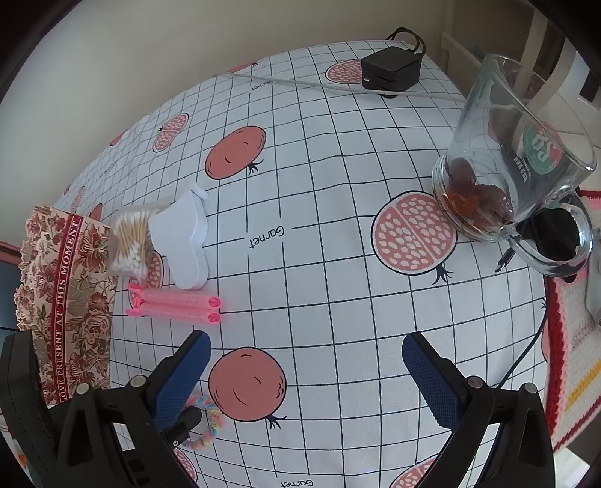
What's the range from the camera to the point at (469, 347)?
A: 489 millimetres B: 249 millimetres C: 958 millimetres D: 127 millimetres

D

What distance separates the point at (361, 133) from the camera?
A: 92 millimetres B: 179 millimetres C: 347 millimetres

B

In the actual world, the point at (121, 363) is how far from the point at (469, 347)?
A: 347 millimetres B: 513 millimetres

A

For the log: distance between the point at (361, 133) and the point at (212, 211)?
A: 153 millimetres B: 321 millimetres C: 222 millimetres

A

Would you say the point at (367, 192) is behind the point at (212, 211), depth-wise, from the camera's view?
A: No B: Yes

A

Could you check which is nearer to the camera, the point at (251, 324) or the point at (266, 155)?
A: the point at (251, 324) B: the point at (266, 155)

A

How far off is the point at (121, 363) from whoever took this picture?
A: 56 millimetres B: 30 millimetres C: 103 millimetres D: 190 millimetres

D

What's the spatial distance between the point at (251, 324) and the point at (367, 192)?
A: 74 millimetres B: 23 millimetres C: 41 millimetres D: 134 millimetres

D

